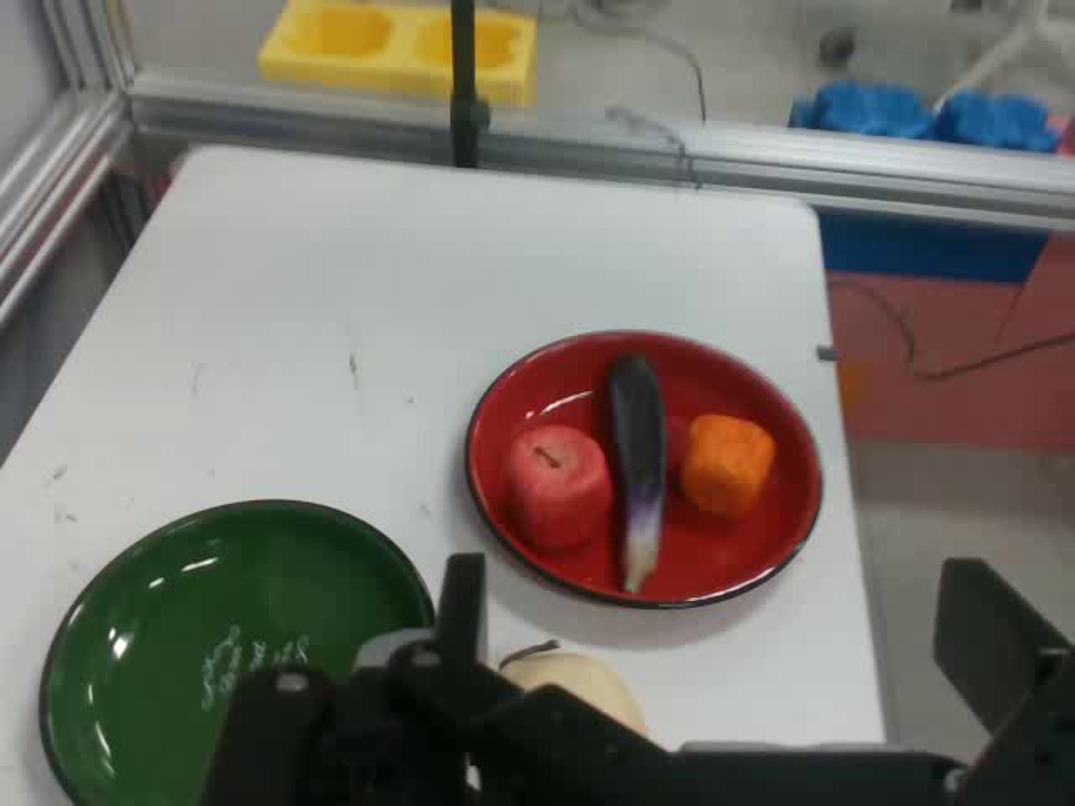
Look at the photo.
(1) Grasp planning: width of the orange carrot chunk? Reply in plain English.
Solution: roughly 2.2 inches
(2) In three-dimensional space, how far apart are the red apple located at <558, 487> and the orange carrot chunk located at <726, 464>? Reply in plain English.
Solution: My estimate is 4.5 inches.
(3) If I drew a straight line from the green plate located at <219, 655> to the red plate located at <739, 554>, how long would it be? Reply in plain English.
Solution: Around 13.1 inches.
